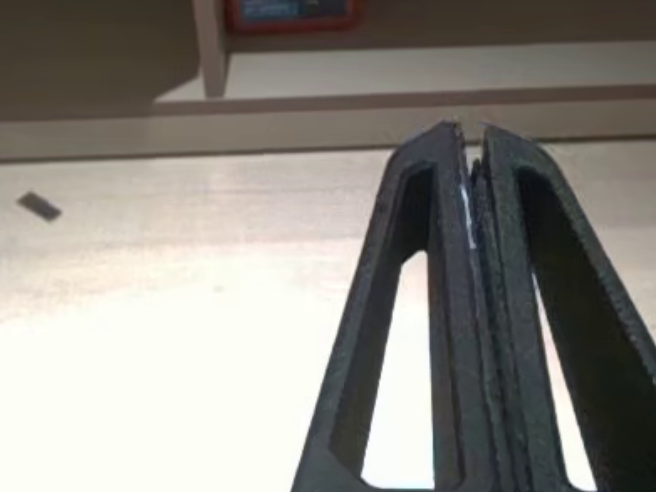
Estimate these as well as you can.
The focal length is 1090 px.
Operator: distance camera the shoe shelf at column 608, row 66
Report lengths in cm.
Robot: Roughly 110.3 centimeters from the viewpoint.
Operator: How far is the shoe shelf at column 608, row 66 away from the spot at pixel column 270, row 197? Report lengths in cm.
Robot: I'd say 36.9 centimeters.
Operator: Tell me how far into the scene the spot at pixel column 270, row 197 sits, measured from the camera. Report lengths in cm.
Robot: It's roughly 108.2 centimeters from the lens.
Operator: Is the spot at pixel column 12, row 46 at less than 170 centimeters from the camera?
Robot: yes
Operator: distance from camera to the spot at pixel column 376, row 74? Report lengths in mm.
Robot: About 1099 millimeters from the camera.
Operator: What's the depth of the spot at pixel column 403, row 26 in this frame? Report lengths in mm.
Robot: Around 1151 millimeters.
